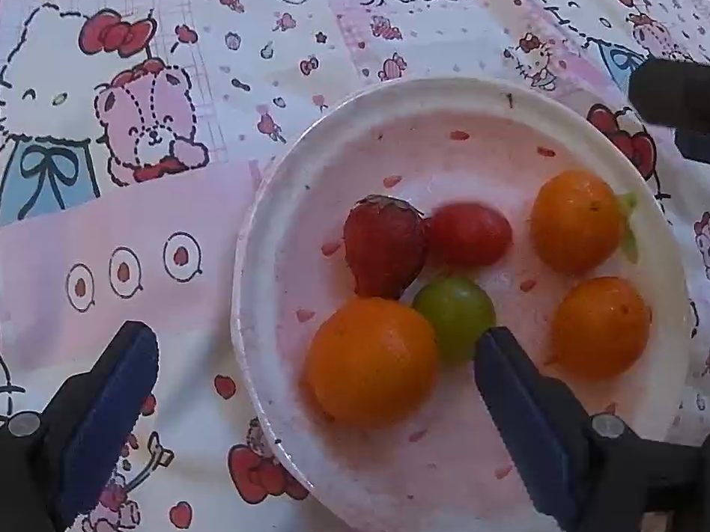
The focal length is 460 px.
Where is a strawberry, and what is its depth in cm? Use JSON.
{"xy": [383, 242], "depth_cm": 16.2}
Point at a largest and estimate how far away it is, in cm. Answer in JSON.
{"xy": [371, 361], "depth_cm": 13.2}
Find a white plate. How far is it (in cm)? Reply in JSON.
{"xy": [461, 99], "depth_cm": 19.9}
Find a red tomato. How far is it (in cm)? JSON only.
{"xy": [469, 233], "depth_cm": 17.2}
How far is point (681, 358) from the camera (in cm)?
14.7
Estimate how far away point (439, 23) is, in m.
0.23
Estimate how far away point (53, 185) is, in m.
0.17
